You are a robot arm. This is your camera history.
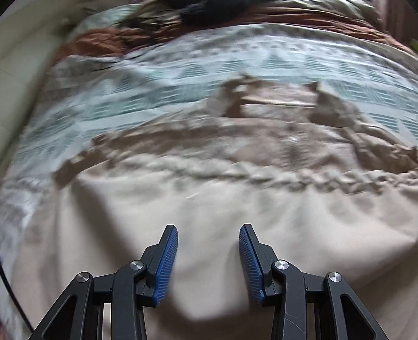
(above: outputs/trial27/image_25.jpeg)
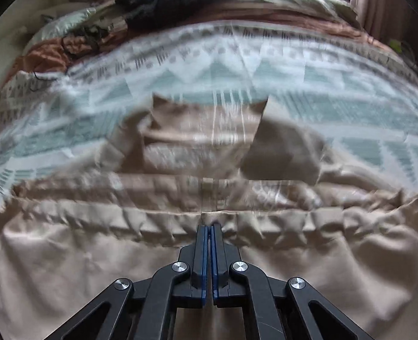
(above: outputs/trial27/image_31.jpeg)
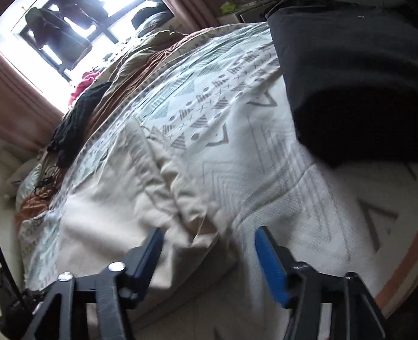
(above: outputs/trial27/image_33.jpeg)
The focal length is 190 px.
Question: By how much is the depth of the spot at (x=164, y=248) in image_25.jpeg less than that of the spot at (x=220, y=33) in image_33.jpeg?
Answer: 19.8 in

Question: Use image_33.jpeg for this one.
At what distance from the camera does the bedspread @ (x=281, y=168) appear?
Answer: 6.5 in

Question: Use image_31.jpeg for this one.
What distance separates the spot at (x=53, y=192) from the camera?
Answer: 5.4 in

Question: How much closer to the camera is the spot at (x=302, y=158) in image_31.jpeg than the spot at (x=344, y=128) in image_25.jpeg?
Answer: 1.5 in

